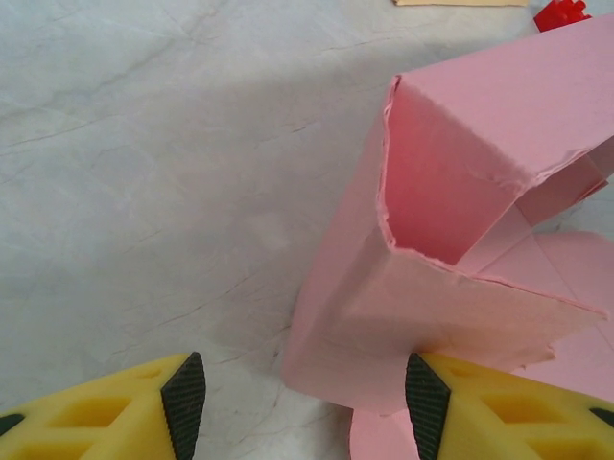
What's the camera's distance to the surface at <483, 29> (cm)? 28.7 centimetres.
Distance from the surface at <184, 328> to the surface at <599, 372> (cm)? 21.1 centimetres.
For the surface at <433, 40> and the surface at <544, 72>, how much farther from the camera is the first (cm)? 16.5 centimetres.
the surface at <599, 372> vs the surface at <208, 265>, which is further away The surface at <599, 372>.
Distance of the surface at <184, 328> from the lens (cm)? 14.2 centimetres.
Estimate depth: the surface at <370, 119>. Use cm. 21.3 centimetres.
